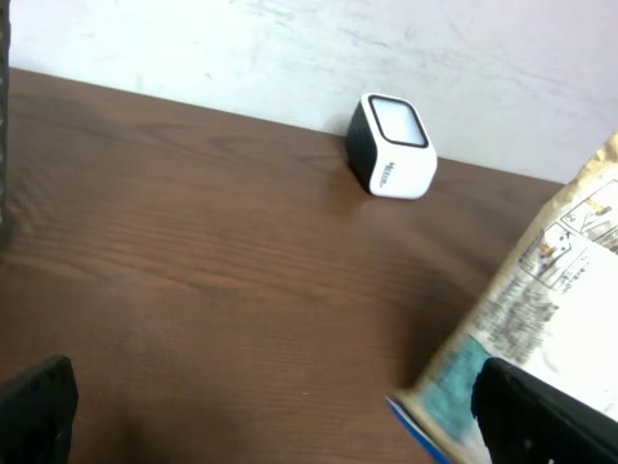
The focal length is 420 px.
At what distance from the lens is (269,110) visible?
1.938ft

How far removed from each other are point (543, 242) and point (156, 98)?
49.0 centimetres

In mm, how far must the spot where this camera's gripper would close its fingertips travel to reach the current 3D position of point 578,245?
187

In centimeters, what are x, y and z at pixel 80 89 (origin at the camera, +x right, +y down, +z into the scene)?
(-28.5, -17.8, 49.6)

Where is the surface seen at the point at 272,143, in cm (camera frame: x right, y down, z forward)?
(-4.9, -11.5, 54.3)

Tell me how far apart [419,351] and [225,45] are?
16.83 inches

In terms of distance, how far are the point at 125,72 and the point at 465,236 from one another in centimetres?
47.3

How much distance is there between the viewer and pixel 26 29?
0.469 meters

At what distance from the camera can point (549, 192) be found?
72.4 centimetres

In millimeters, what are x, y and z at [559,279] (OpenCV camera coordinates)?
(125, 24, 220)

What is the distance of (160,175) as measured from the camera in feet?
1.350

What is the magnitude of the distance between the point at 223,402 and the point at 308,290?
0.417 feet

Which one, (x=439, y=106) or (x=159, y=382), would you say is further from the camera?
(x=439, y=106)

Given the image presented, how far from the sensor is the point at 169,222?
1.189ft

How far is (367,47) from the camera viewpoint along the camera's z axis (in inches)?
22.19

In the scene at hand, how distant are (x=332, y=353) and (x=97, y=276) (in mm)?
182

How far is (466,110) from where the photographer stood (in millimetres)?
649

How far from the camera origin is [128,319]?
273mm

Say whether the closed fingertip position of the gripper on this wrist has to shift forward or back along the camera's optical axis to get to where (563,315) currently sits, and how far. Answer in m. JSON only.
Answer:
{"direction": "forward", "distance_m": 0.126}

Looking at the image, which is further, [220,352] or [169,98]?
[169,98]

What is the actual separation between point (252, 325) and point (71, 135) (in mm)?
289

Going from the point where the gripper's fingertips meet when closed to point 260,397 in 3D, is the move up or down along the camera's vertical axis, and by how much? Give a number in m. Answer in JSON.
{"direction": "down", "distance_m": 0.071}

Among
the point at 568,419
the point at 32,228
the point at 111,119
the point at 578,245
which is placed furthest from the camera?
the point at 111,119

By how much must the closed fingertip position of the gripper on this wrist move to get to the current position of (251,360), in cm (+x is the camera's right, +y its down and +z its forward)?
(-3.0, 5.3, 18.8)

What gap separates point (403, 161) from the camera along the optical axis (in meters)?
0.500

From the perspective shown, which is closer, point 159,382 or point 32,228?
point 159,382

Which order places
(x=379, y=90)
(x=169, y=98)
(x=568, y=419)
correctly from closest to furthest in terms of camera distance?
(x=568, y=419)
(x=169, y=98)
(x=379, y=90)
